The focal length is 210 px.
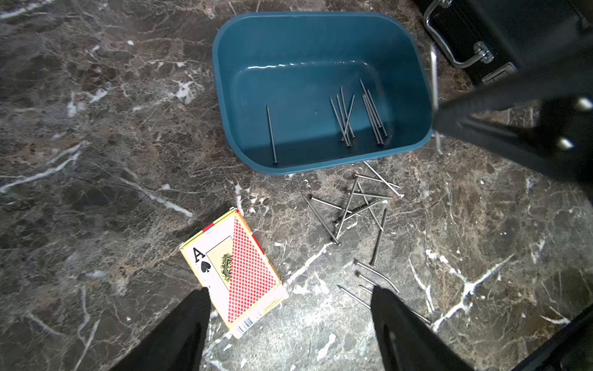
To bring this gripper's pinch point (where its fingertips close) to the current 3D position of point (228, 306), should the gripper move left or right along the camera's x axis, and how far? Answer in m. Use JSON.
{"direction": "left", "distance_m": 0.063}

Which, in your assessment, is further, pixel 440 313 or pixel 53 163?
pixel 440 313

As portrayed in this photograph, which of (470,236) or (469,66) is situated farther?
(469,66)

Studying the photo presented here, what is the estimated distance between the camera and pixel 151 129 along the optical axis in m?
0.240

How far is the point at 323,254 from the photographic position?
10.11 inches

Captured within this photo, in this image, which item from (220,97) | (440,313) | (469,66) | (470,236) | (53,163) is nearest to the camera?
(220,97)

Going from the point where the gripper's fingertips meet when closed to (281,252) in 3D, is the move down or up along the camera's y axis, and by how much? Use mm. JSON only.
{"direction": "down", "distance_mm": 29}

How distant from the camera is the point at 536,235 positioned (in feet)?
1.086

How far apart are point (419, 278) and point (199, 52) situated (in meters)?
0.401

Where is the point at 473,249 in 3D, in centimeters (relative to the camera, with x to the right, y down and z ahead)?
(26.5, 9.5, 30.3)

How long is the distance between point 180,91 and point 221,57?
78mm

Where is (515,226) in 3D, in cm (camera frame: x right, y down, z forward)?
(35.2, 6.8, 32.6)

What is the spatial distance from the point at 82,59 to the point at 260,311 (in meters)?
0.330

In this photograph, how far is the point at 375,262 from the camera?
265 millimetres

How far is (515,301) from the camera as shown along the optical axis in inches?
11.90

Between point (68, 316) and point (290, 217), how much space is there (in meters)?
0.233

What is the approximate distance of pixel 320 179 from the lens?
27.3cm

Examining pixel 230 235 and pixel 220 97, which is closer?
pixel 220 97

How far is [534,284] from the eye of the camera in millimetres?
314

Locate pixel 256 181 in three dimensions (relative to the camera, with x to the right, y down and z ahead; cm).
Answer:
(-4.3, 0.1, 25.5)

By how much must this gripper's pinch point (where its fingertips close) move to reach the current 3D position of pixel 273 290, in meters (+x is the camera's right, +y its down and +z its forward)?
(-0.019, 0.058, 0.124)

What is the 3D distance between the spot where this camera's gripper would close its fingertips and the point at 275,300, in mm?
143

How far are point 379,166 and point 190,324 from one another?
0.918ft

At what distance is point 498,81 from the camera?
0.126m

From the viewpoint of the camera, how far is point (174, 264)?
222 millimetres

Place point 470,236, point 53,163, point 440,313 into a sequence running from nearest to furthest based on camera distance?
1. point 53,163
2. point 440,313
3. point 470,236

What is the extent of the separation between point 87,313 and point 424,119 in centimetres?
40.9
